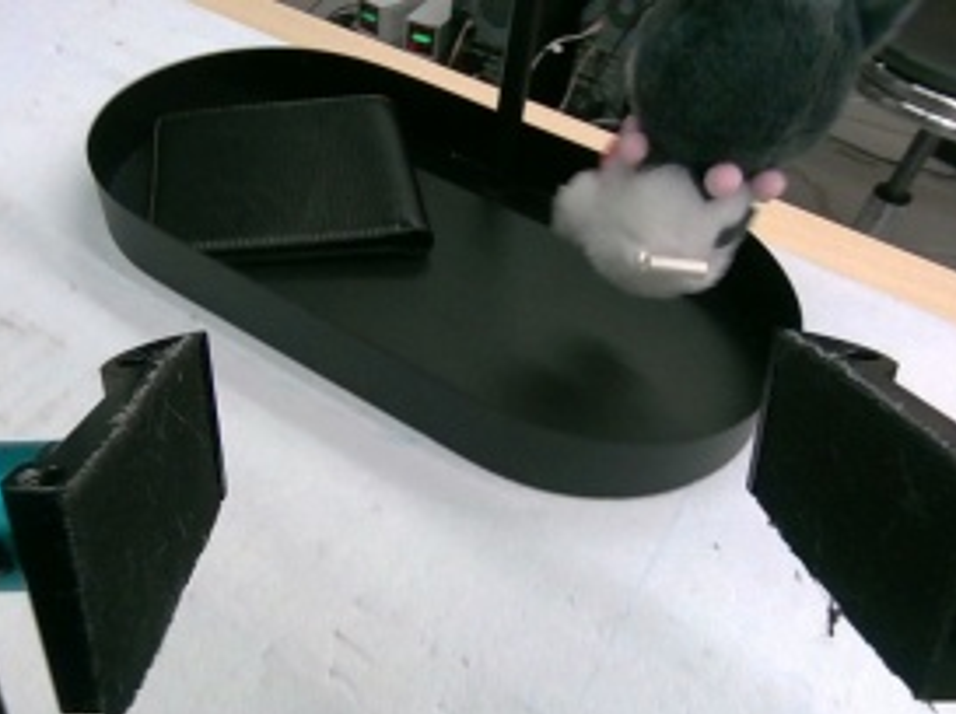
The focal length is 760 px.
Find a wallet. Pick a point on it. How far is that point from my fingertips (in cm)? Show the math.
Where the fingertips would meet: pixel (486, 478), depth ≈ 11.2 cm
Wallet: pixel (285, 176), depth ≈ 31.9 cm
Ahead = object depth - fingertip depth = 31.9 - 11.2 = 20.7 cm
Right of the fingertips ≈ -6.7 cm
Down from the fingertips ≈ -11.1 cm
Straight-line distance = √(ahead² + right² + down²) = √(20.7² + (-6.7)² + (-11.1)²) = 24.4 cm
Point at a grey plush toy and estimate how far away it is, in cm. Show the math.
Pixel: (744, 64)
Edge pixels: (632, 54), (789, 159)
Size in the image = √((789 - 632)² + (159 - 54)²) = 189 px
Physical size ≈ 5.6 cm
Depth = focal length × physical size / size in the image = 760 × 5.6 / 189 = 22.5 cm
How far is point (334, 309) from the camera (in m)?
0.292
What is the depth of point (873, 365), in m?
0.096
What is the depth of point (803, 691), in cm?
20.7
